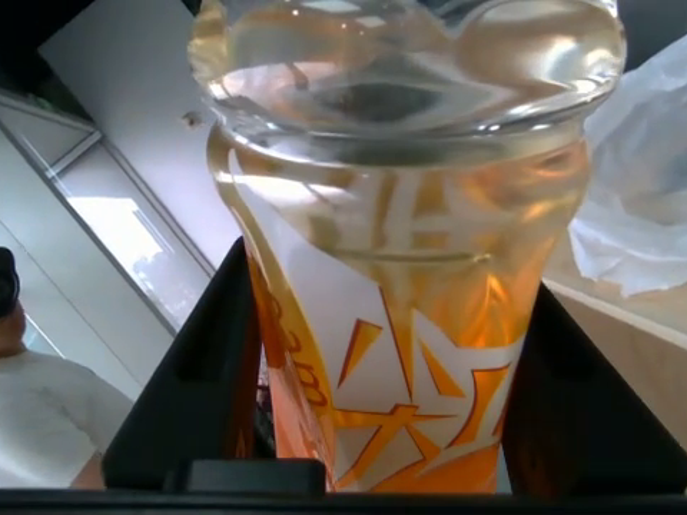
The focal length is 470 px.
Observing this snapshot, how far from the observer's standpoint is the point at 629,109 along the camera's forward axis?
0.545 metres

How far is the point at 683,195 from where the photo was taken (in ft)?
1.641

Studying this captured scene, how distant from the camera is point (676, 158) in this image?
55.5 centimetres

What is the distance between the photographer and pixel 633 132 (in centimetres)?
55.2

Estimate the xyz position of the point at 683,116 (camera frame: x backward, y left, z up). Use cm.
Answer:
(-54.7, -39.3, 16.3)

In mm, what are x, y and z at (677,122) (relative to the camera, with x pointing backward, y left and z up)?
(-550, -389, 158)

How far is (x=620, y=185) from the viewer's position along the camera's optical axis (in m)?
0.540

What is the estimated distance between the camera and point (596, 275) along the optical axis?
1.660 ft

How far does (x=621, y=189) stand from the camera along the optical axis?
1.749ft

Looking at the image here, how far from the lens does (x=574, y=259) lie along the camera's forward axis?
55.1 cm

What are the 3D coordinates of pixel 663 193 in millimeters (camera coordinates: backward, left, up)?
(-520, -352, 70)

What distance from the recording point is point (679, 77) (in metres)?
0.526
